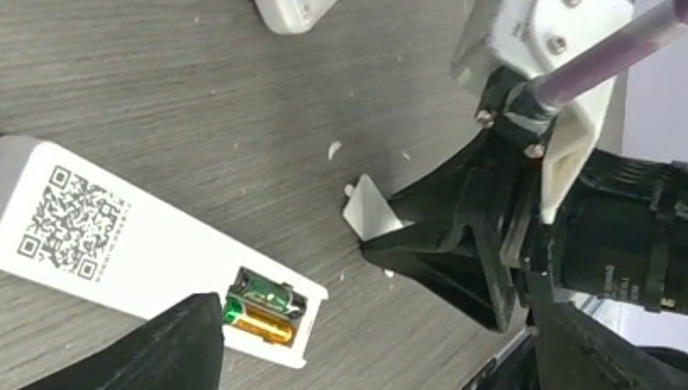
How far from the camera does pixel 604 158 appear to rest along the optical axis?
27.6 centimetres

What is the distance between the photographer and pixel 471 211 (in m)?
0.256

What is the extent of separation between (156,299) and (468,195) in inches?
4.37

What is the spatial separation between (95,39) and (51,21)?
0.051 ft

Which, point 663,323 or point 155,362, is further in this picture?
point 663,323

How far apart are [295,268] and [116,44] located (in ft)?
0.422

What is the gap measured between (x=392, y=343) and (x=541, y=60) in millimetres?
228

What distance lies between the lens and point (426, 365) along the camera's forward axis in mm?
442

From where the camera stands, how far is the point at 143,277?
22.4cm

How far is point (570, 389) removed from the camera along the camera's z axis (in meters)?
0.119

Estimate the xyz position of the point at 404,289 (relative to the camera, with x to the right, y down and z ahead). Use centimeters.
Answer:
(3.4, 5.2, 40.5)

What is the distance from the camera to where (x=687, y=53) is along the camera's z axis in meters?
0.721

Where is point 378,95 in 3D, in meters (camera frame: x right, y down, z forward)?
(0.017, -0.048, 0.358)

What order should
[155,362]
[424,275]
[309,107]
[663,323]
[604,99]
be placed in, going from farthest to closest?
[663,323]
[424,275]
[309,107]
[604,99]
[155,362]

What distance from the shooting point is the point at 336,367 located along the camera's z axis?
14.13 inches

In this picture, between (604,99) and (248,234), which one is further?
(248,234)

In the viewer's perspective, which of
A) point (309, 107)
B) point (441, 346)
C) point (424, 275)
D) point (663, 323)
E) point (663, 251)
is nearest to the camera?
point (663, 251)

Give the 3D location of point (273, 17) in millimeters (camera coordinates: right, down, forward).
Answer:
(-26, -65, 275)

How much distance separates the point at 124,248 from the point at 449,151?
0.251 meters

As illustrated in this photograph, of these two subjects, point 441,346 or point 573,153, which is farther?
point 441,346

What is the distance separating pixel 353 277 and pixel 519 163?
0.421ft

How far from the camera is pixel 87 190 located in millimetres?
205

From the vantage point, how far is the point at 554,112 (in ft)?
0.694
